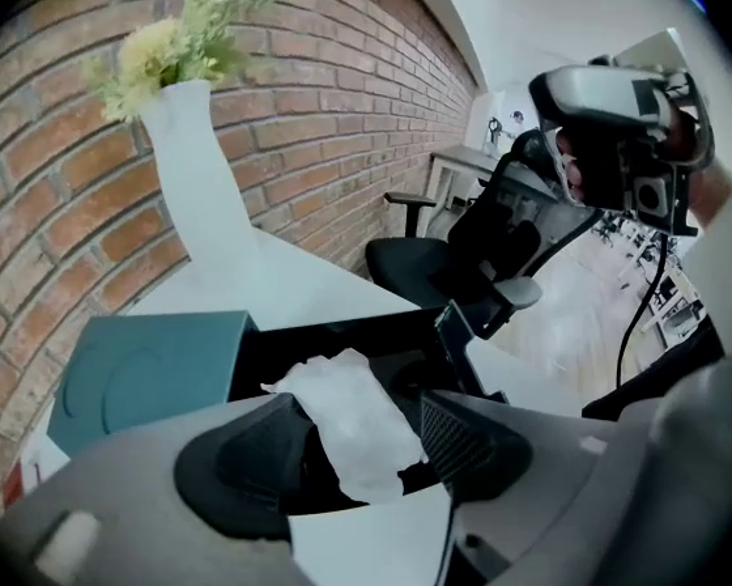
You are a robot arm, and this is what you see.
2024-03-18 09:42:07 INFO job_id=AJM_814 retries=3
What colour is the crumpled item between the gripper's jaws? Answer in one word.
White

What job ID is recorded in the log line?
The job ID in the log line is AJM_814.

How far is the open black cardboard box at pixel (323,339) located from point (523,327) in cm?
155.8 centimeters

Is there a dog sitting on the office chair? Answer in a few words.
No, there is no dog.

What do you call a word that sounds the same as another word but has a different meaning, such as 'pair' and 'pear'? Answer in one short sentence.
It is called a homophone.

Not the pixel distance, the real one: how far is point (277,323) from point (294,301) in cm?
3.6 centimeters

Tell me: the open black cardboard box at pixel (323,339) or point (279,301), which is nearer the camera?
the open black cardboard box at pixel (323,339)

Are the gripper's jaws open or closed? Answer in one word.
Open

